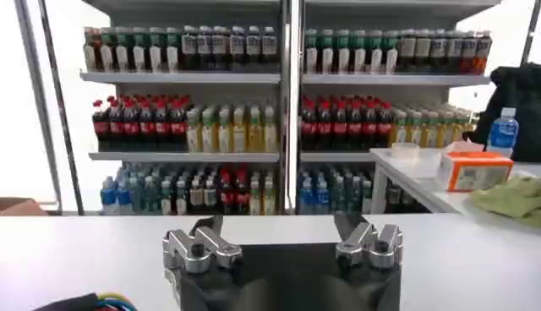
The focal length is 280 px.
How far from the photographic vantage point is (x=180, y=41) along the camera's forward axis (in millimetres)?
1243

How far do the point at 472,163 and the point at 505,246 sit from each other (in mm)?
273

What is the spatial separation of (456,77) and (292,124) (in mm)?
814

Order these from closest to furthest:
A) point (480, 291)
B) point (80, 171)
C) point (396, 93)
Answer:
1. point (480, 291)
2. point (396, 93)
3. point (80, 171)

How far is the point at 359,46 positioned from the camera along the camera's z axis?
125.1 centimetres

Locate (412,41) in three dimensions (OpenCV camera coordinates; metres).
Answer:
(0.622, -0.532, 1.241)

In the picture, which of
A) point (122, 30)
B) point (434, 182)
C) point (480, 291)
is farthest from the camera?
point (122, 30)

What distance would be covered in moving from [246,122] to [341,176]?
56.1 cm

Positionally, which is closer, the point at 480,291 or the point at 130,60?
the point at 480,291

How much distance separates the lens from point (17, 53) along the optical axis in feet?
5.833

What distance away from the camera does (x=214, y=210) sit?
4.555 ft

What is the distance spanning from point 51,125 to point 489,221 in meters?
2.371

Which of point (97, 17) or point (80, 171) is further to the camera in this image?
point (80, 171)

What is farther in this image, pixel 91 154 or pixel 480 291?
pixel 91 154

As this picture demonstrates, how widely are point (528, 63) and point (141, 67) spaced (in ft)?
5.276

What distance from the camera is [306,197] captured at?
135.7 centimetres

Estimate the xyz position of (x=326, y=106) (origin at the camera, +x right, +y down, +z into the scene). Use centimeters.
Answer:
(24.6, -25.5, 130.5)

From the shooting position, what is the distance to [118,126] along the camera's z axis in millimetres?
1275

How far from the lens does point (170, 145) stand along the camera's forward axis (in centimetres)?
132.3

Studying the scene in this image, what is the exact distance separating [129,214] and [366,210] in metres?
1.168

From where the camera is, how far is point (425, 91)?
1.612m

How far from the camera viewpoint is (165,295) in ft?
1.208

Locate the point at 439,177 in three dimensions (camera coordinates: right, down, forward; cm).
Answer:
(46.5, 4.8, 78.2)
